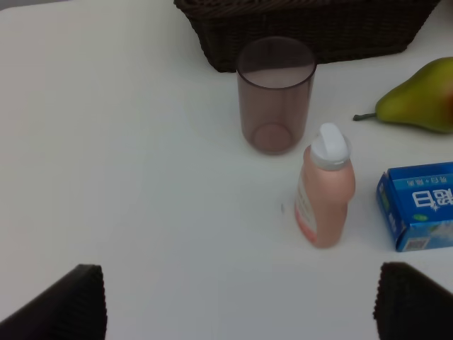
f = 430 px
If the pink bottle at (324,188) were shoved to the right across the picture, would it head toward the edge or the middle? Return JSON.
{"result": "the edge"}

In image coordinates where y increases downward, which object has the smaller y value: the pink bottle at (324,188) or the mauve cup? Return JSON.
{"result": "the mauve cup"}

